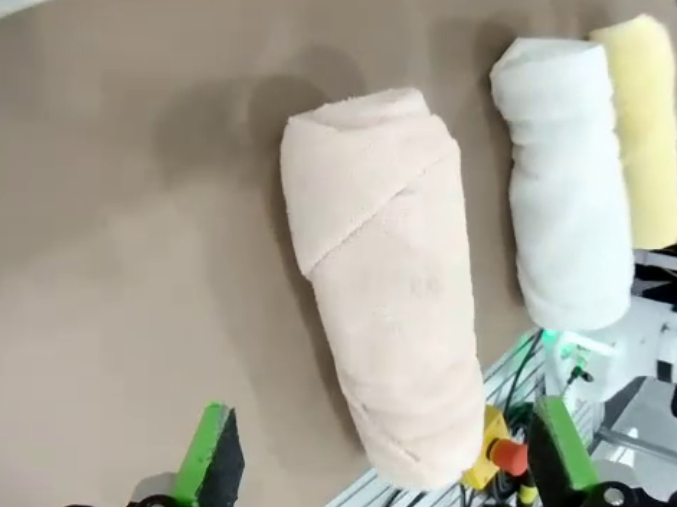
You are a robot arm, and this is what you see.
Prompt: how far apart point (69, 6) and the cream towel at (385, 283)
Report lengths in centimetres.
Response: 17.8 cm

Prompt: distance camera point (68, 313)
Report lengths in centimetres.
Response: 19.6 cm

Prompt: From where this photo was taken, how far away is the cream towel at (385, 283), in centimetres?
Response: 22.1 cm

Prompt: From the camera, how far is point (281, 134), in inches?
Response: 9.7 in

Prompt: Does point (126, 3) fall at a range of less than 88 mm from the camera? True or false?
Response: False

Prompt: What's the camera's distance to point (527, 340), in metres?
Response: 0.678 m

